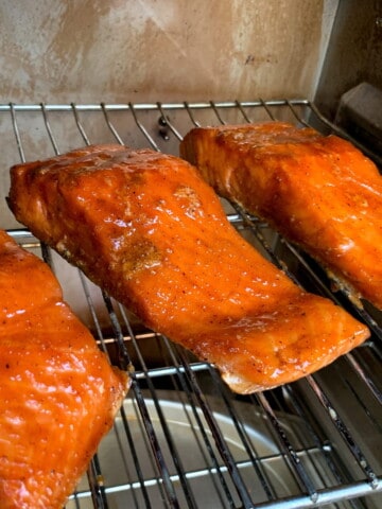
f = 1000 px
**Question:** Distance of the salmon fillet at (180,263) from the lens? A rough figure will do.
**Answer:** 341 mm, roughly.

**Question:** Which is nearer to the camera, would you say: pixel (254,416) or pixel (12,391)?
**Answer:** Going with pixel (12,391).

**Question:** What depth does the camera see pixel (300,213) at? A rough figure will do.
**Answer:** Looks like 370 mm.

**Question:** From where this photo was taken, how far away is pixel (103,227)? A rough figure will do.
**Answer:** 343 mm, roughly.

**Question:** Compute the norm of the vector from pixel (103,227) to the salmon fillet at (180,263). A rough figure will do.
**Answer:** The distance is about 29 mm.

